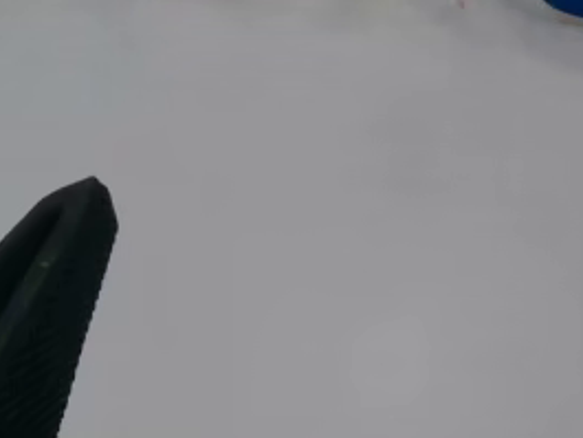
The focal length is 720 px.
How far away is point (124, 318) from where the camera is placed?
281 mm

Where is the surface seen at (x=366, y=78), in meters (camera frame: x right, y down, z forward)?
(0.045, -0.083, 0.425)

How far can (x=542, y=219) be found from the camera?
0.339 metres

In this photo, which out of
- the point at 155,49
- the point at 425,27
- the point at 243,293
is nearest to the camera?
the point at 243,293

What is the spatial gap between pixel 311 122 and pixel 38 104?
144 mm

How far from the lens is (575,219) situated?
34.0 centimetres

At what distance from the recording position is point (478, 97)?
0.416 metres

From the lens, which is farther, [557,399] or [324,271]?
[324,271]

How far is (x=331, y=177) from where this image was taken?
0.353 m

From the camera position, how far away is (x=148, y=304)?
0.941ft

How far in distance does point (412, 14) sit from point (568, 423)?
0.320 m

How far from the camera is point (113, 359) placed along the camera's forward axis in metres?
0.266

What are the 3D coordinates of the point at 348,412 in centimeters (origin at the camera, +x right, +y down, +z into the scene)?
(2.1, 6.9, 25.4)

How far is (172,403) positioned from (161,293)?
5.3 cm

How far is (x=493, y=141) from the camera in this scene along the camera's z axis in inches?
15.12

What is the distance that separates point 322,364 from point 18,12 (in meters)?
0.318

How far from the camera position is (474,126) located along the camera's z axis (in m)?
0.394

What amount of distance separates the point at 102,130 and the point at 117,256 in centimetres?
9.2

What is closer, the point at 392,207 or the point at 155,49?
the point at 392,207

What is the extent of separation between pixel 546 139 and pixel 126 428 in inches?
10.63

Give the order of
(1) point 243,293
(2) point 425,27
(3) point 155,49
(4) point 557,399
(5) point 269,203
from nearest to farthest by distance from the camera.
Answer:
(4) point 557,399 < (1) point 243,293 < (5) point 269,203 < (3) point 155,49 < (2) point 425,27

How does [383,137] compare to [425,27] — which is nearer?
[383,137]

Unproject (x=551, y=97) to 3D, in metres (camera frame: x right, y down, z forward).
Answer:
(0.156, -0.072, 0.420)
